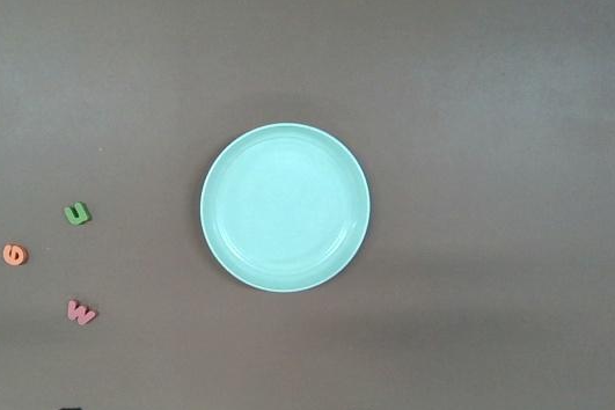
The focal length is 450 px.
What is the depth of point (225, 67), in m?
0.514
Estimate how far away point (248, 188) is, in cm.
54.0
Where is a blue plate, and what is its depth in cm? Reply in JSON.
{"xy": [285, 192], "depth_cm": 54.1}
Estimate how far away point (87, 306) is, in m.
0.576
